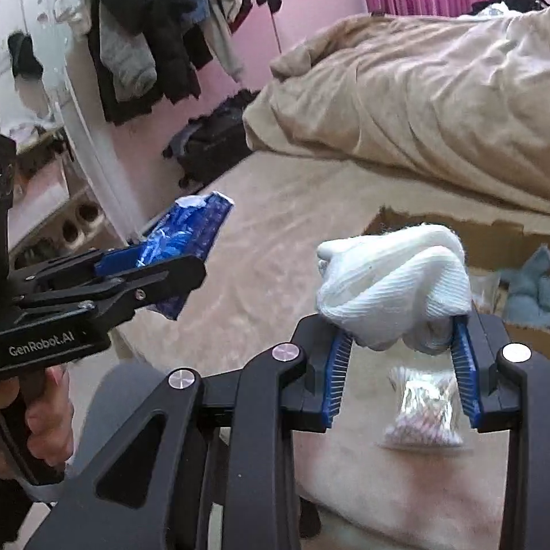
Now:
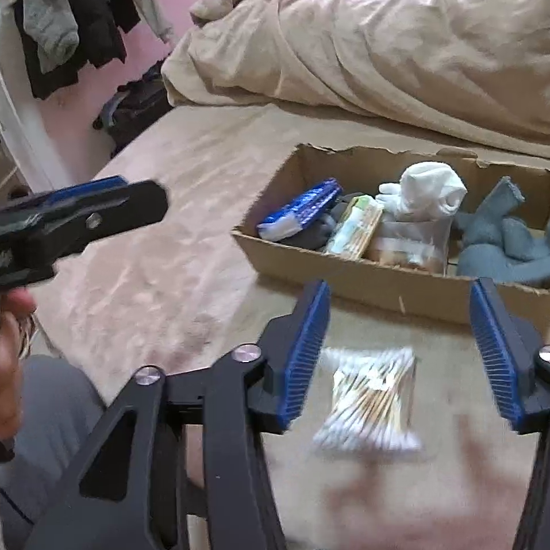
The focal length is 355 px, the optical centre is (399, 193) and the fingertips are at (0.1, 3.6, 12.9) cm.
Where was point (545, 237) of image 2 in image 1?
out of view
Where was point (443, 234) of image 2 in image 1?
[492, 288]
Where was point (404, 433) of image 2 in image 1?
[452, 432]
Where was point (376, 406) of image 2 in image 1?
[434, 411]
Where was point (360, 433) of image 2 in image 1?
[419, 430]
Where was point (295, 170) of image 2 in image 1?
[379, 228]
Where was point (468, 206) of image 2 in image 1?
[515, 264]
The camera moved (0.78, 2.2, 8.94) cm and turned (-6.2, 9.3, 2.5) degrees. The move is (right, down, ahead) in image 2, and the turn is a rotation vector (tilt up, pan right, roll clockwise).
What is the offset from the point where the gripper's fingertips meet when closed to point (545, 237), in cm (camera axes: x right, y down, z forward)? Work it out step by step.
In image 1: out of view, so can't triangulate
Estimated depth ~ 24.6 cm
Right of the camera ~ 10.9 cm
Down from the camera ~ 3.2 cm
Offset = (right, down, depth) - fingertips = (10.9, 3.2, 24.6) - (0.1, 3.6, 12.9) = (10.8, -0.4, 11.7) cm
Between the fingers? no
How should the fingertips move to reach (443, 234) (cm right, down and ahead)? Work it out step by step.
In image 1: (492, 288)
Lens distortion: small
With the camera's turn undone = (492, 288) rotated by (6.2, -9.3, -2.5) degrees = (434, 243)
Disparity in x = 434 - 443 = -9 px, too small to triangulate
Estimated depth ~ 27.4 cm
Right of the camera = (x - centre x) * depth / focal length = (443 - 399) * 27.4 / 355 = 3.4 cm
Down from the camera = (y - centre y) * depth / focal length = (234 - 193) * 27.4 / 355 = 3.2 cm
Offset = (right, down, depth) - fingertips = (3.4, 3.2, 27.4) - (0.1, 3.6, 12.9) = (3.3, -0.4, 14.5) cm
Between the fingers? no
